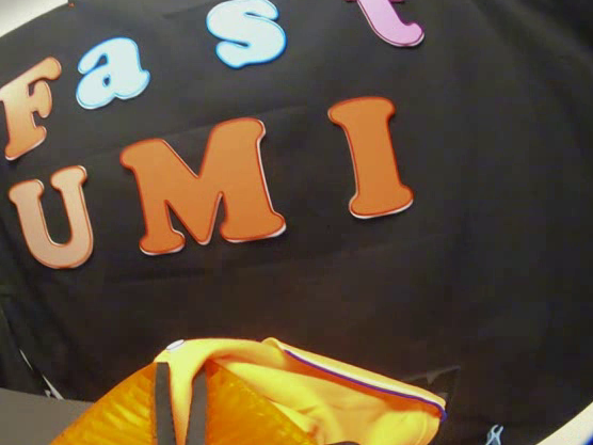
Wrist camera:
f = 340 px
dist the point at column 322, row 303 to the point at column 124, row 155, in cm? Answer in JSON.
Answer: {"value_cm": 67}
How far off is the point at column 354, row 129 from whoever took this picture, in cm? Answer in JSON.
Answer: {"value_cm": 84}
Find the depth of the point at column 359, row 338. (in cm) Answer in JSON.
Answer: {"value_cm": 85}
